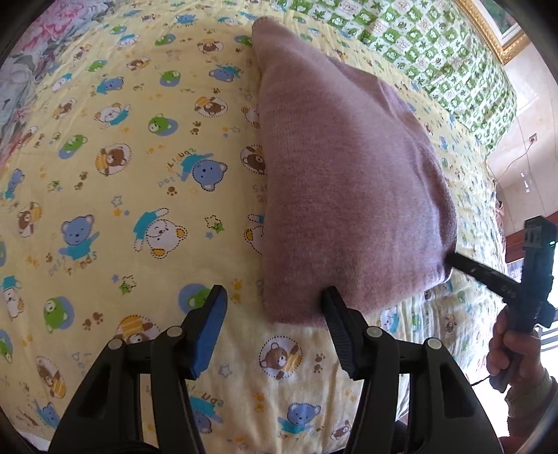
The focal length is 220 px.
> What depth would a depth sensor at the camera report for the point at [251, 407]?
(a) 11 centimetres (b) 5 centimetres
a
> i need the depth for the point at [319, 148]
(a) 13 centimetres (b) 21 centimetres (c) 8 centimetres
a
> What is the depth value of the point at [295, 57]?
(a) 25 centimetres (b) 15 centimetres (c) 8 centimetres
b
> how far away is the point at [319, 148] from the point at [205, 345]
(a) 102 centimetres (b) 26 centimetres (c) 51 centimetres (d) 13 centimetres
d
